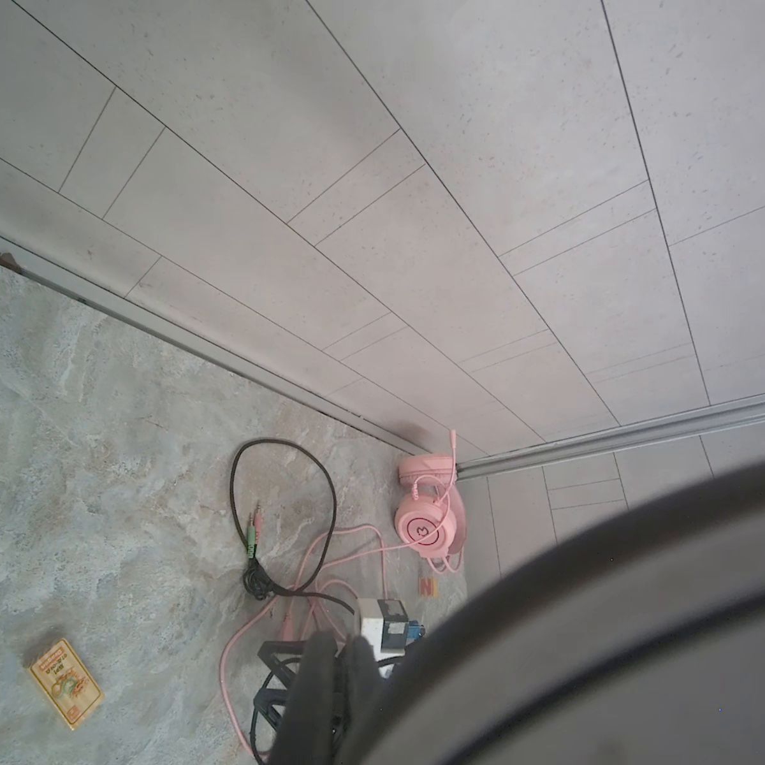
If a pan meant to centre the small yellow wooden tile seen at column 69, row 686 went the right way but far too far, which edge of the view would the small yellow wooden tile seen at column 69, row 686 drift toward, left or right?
right

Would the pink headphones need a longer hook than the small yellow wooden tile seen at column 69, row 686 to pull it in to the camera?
yes

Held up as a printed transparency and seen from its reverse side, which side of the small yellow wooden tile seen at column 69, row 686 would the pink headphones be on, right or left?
left

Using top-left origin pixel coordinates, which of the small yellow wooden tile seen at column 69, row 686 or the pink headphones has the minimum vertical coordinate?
the pink headphones

